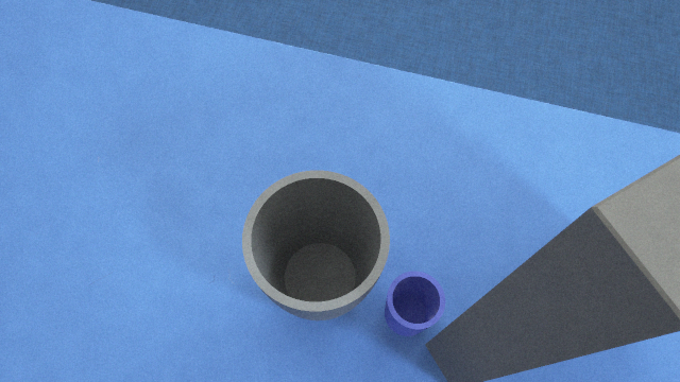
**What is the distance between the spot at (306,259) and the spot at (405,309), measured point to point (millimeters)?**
70

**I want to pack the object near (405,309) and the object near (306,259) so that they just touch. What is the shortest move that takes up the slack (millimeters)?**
9

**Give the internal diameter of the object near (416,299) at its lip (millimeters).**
27

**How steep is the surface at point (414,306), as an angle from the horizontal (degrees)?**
1

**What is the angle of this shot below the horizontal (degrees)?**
68

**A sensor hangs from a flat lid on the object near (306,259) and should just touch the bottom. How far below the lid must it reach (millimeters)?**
84

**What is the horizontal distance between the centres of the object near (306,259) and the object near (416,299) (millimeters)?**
59

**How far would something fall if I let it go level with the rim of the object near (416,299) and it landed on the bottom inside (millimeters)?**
40

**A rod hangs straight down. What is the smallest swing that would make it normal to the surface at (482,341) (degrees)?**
90

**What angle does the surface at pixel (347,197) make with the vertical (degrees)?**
3

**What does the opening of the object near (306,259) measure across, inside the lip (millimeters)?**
65

